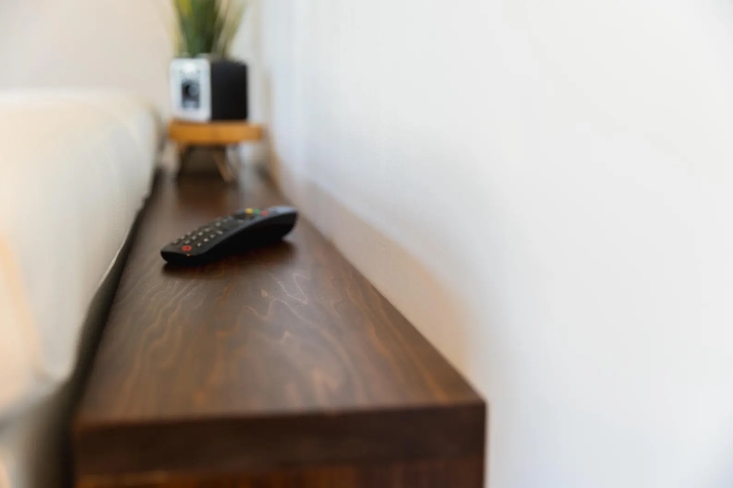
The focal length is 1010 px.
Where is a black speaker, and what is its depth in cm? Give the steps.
Pixel: (209, 89)
Edge pixels: (170, 84), (246, 94)
Span in pixels = sqrt((246 - 170)^2 + (94 - 84)^2) = 77 px
Real span: about 13.0 cm
Distance = focal length * real span / span in pixels = 1010 * 13.0 / 77 = 170.5 cm
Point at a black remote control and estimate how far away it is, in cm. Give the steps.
Pixel: (231, 235)
Edge pixels: (162, 255), (297, 215)
Span in pixels = sqrt((297 - 162)^2 + (255 - 215)^2) = 141 px
Real span: about 15.3 cm
Distance = focal length * real span / span in pixels = 1010 * 15.3 / 141 = 109.6 cm
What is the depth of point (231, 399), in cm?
82.9
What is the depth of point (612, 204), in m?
0.869
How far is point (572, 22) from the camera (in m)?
0.882
